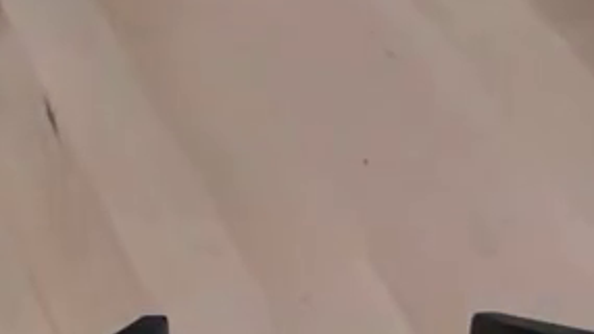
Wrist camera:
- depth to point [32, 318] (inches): 12.0
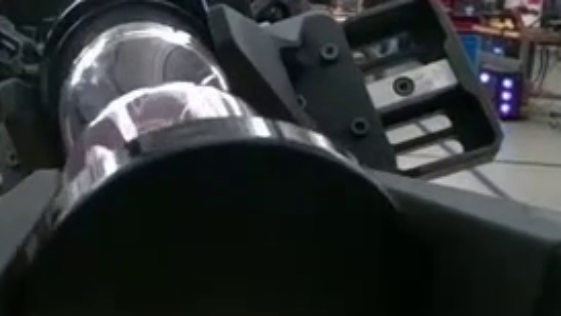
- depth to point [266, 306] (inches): 3.0
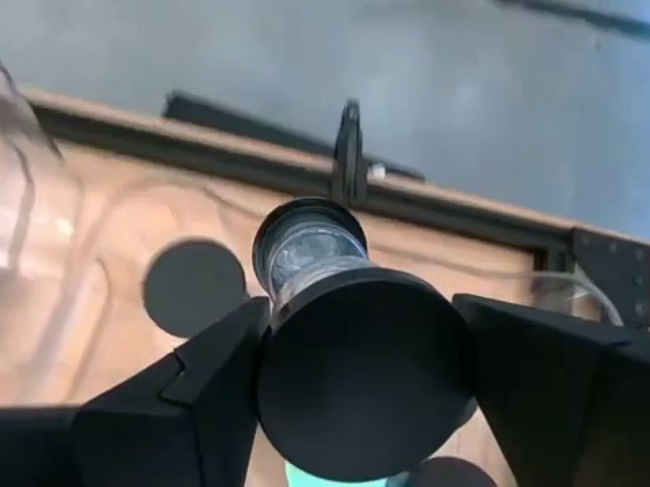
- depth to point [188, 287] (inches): 7.8
